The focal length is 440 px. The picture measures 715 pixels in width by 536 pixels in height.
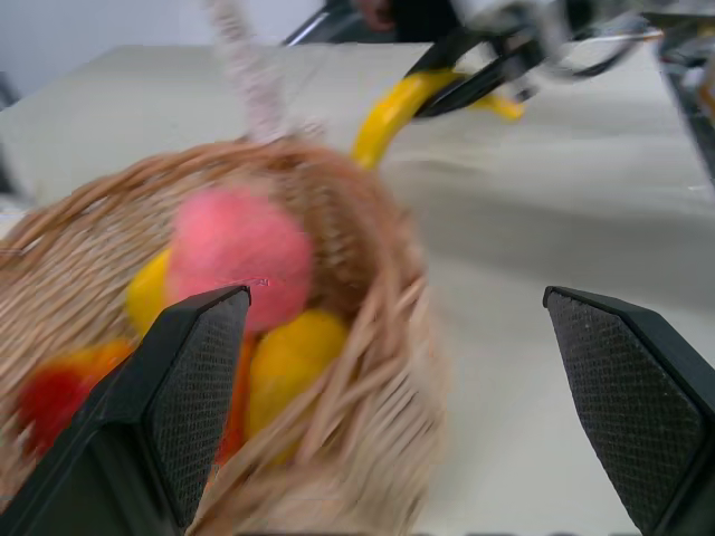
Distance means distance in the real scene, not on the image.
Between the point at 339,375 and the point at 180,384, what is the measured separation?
0.05m

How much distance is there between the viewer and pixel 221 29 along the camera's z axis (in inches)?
7.50

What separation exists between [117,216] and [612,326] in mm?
234

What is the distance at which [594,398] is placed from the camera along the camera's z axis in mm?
83

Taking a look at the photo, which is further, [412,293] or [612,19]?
[612,19]

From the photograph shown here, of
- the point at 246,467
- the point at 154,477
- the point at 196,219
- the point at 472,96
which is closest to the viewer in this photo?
the point at 154,477

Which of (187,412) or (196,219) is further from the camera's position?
(196,219)

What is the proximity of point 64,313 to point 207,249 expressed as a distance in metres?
0.10

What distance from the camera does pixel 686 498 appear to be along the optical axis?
61 millimetres

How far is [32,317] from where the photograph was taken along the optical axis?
0.672 ft

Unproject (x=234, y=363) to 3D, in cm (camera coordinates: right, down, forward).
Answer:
(-2.6, 2.0, 9.3)

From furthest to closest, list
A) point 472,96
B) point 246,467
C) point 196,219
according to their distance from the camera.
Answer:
1. point 472,96
2. point 196,219
3. point 246,467

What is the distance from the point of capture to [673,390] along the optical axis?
2.42 inches

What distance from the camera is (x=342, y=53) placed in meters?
0.59

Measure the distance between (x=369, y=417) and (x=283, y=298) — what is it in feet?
0.31

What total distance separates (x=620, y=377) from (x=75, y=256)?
0.24 meters

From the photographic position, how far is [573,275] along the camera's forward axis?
0.26m

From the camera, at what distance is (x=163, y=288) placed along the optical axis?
0.22 metres

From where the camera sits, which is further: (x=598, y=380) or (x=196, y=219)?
(x=196, y=219)

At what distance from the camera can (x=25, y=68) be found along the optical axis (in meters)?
0.79

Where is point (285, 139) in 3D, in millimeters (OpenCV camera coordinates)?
(-36, -65, 220)

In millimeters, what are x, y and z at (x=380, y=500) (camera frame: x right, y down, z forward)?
(8, 78, 148)

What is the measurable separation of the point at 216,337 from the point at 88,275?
0.18 m
